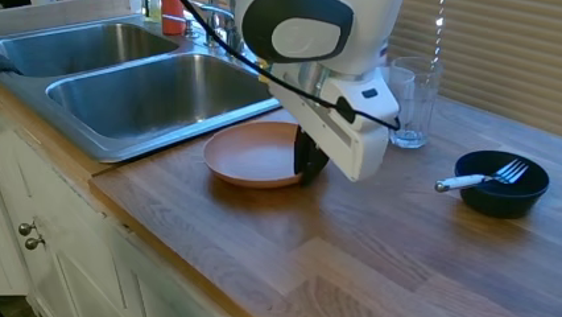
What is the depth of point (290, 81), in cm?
66.5
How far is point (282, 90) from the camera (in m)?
0.680
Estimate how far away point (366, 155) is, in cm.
58.4
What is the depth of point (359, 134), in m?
0.576
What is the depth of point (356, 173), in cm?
60.7
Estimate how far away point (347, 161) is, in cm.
61.7
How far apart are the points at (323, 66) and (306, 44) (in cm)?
6.7
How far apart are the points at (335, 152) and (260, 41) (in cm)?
18.7
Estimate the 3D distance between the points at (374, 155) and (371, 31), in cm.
14.0
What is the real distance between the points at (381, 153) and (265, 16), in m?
0.214
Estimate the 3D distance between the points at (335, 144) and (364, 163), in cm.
5.3
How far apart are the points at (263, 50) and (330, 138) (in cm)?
16.5
